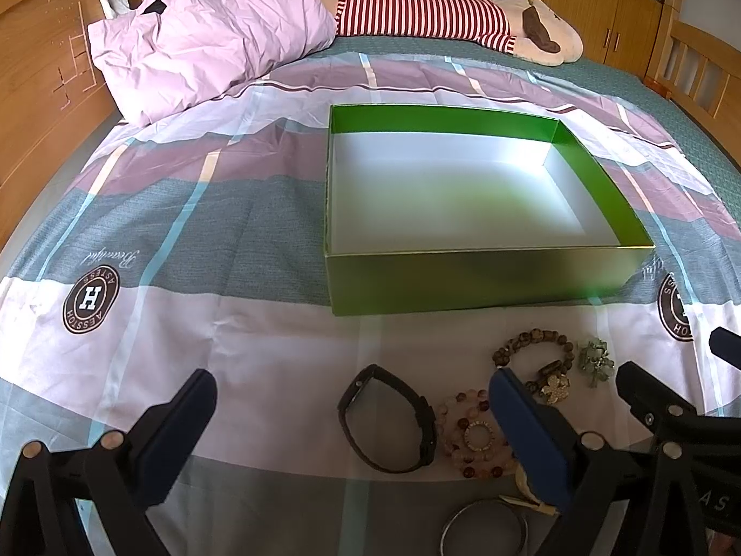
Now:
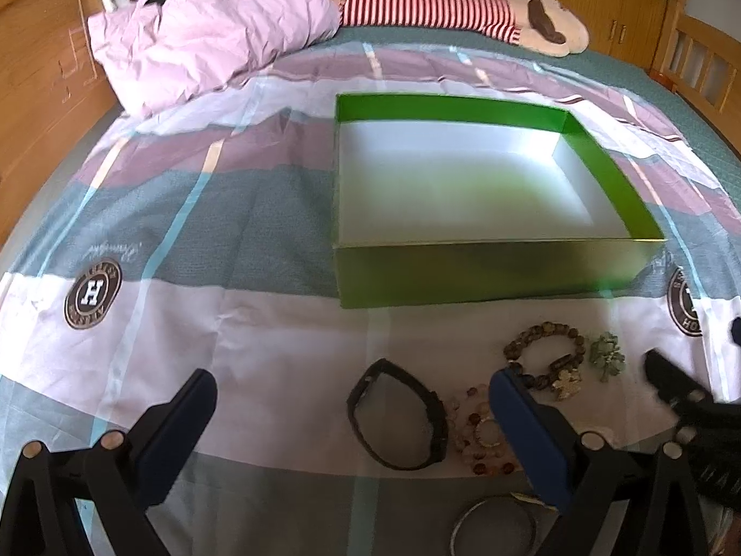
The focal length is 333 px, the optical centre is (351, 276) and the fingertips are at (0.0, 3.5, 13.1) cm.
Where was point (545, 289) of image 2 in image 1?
[535, 296]
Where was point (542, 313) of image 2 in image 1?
[531, 320]
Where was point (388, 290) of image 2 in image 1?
[379, 298]
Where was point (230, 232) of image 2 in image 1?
[228, 239]
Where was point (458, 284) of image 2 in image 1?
[447, 293]
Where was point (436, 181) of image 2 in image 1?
[428, 191]
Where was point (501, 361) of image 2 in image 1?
[490, 367]
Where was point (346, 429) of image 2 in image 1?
[338, 433]
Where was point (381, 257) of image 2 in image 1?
[373, 266]
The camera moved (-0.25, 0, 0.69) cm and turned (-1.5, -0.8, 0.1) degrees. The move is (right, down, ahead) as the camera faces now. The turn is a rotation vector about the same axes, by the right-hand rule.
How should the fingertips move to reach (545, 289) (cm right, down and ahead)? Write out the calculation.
Match in image 1: (535, 296)
Lens distortion: too large to triangulate
Depth ~ 23.3 cm
Right of the camera ~ 15.5 cm
Down from the camera ~ 1.0 cm
From the fingertips = (right, down, depth) - fingertips = (15.5, 1.0, 23.3) - (0.0, 3.5, 13.1) = (15.5, -2.5, 10.2) cm
Would closing now pinch that exact spot? no
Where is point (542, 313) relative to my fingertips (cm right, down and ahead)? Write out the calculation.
Match in image 1: (531, 320)
Lens distortion: too large to triangulate
Depth ~ 23.2 cm
Right of the camera ~ 15.2 cm
Down from the camera ~ 2.9 cm
From the fingertips = (right, down, depth) - fingertips = (15.2, 2.9, 23.2) - (0.0, 3.5, 13.1) = (15.2, -0.6, 10.1) cm
Would closing now pinch that exact spot? no
